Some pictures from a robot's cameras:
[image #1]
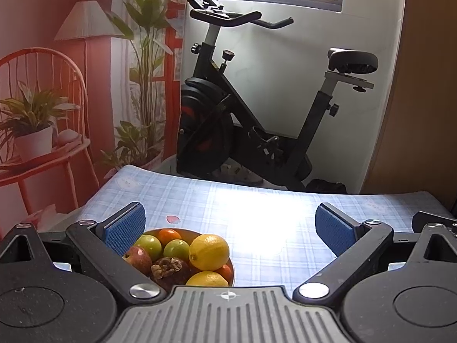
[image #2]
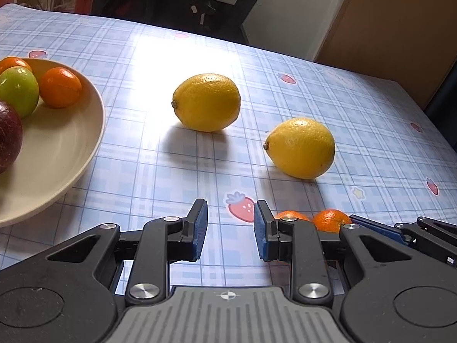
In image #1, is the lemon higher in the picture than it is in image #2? no
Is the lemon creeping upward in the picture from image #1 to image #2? yes
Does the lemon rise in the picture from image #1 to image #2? yes
